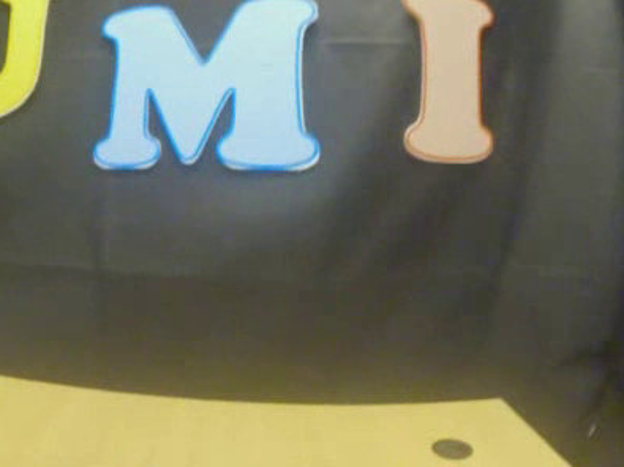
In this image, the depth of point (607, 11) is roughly 0.72 m.
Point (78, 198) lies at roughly 0.73 m from the camera.
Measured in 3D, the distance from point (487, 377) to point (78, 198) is 0.74 m.
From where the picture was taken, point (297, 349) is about 0.76 m away.
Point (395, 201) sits 0.75 m from the camera.
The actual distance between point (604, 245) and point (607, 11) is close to 0.47 m.
